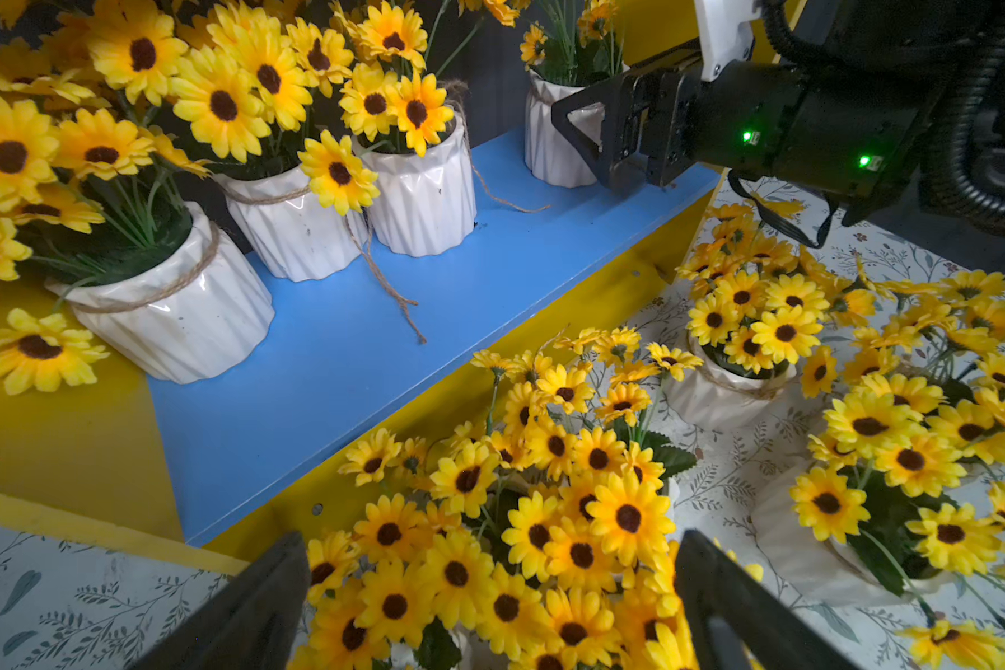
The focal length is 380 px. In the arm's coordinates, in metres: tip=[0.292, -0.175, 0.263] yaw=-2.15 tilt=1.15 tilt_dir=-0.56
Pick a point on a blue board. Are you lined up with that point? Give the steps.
Blue board: pixel (252, 425)
Spot straight below the gripper: (499, 596)
Gap right in the picture ≈ -0.154 m
Gap up in the picture ≈ 0.087 m
Picture right, in the arm's axes = (cos(yaw), sin(yaw)) = (cos(-2.15), sin(-2.15)) = (-0.547, -0.837)
Picture up, in the arm's axes = (-sin(yaw), cos(yaw)) = (0.837, -0.547)
Move = gap right × picture right + gap up × picture up = -0.154 × (-0.547, -0.837) + 0.087 × (0.837, -0.547) = (0.157, 0.081) m
Goal = tip + move = (0.292, -0.175) + (0.157, 0.081) = (0.449, -0.094) m
Length of the move = √(0.157² + 0.081²) = 0.177 m
Lined up (within 0.02 m)? 0.177 ≥ 0.02, so no
